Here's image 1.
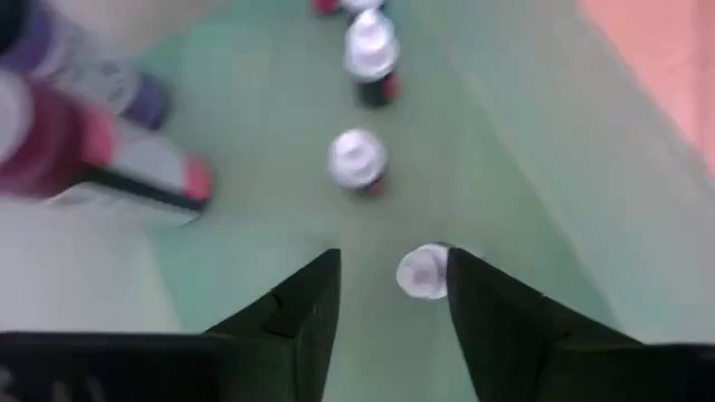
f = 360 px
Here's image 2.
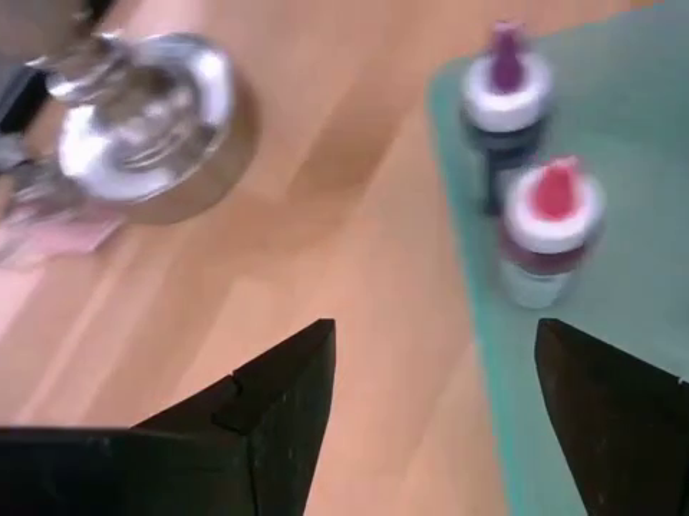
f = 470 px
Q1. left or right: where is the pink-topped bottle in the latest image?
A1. Right

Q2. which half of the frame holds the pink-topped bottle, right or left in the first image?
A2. Left

